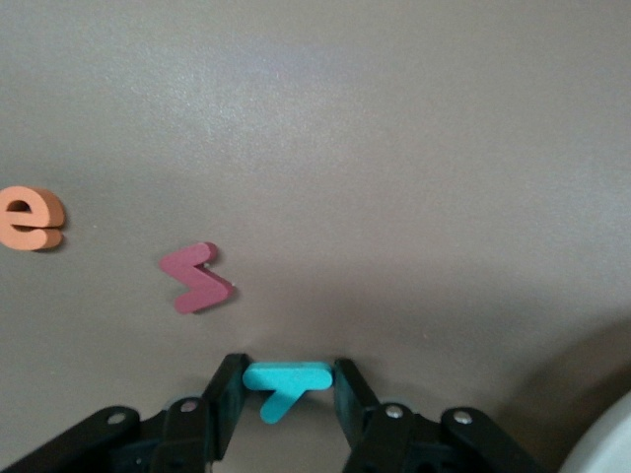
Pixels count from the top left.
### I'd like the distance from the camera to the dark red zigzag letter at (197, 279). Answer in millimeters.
approximately 147 mm

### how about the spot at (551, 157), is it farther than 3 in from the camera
yes

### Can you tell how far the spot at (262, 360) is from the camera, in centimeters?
approximately 15.6 cm

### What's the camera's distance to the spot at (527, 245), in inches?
approximately 5.7 in

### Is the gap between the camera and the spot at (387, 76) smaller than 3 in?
no

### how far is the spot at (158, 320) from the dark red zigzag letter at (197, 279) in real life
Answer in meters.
approximately 0.029 m

